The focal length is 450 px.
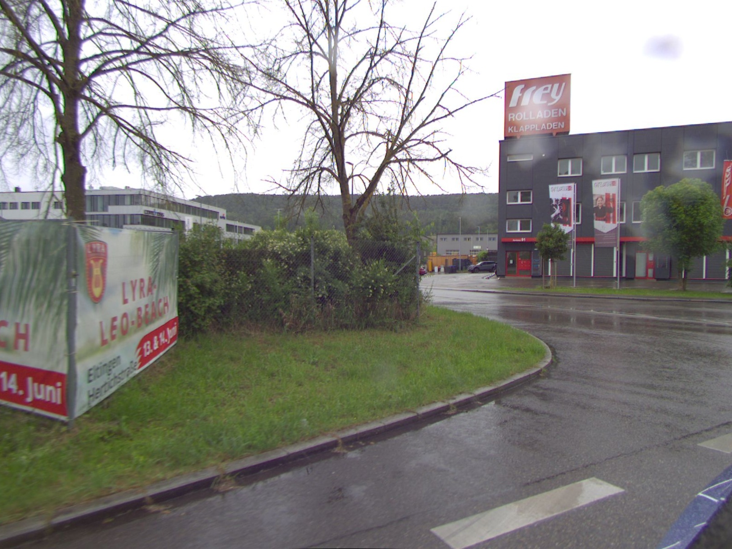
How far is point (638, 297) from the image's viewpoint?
22.4m

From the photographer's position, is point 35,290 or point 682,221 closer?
point 35,290

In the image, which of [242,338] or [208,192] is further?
[208,192]

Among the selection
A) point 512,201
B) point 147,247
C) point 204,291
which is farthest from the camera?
point 512,201

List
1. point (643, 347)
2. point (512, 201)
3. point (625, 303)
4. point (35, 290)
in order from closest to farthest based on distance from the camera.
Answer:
point (35, 290)
point (643, 347)
point (625, 303)
point (512, 201)

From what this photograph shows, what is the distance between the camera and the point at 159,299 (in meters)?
6.40

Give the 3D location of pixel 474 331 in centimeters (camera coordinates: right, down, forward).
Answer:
(250, 127, 1063)

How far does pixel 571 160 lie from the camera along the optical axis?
40.1 meters

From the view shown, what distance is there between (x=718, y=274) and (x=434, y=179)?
111ft

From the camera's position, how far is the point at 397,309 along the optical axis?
35.7ft

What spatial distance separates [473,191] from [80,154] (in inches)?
360

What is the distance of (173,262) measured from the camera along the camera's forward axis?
704cm

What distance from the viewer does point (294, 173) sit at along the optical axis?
38.0ft

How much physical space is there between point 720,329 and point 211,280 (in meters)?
12.3

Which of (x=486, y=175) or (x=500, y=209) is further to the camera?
(x=500, y=209)

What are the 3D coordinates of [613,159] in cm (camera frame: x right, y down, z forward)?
(2256, -1007, 4232)

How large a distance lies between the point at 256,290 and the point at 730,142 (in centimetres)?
4184

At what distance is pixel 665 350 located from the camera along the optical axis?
355 inches

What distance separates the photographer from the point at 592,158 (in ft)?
129

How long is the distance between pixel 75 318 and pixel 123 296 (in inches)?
42.4

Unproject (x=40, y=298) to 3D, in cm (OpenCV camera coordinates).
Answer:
(-297, 21, 403)

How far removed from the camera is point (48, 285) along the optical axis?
3.97 metres

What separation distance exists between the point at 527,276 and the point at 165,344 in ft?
126
